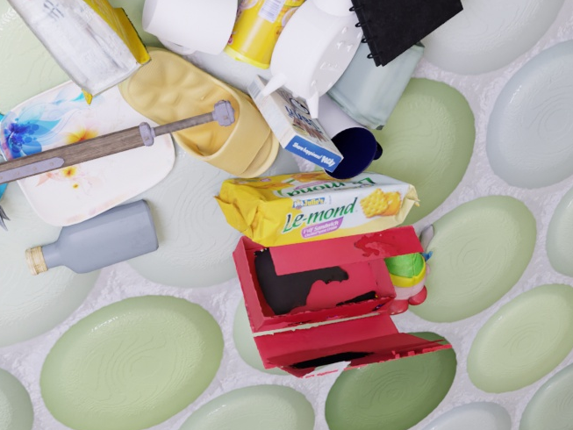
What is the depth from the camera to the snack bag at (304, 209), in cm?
106.3
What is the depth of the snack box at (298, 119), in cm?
99.8
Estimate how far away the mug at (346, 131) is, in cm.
107.4
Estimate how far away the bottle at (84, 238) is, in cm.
103.3
